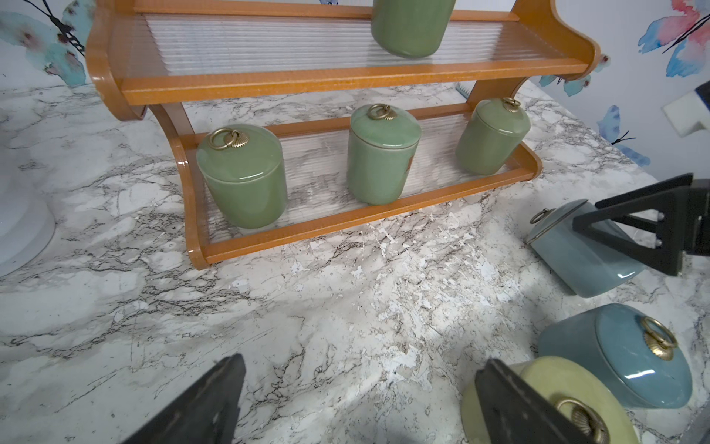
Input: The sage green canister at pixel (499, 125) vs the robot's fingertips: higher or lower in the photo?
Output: higher
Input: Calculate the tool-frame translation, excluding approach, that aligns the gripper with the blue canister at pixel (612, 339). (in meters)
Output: right by 0.209 m, then down by 0.083 m
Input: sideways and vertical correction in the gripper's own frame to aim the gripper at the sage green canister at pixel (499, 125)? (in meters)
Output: right by 0.181 m, then up by 0.051 m
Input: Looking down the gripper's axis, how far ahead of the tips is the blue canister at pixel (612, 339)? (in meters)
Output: 0.081 m
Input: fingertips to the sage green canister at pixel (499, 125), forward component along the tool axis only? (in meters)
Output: 0.278 m
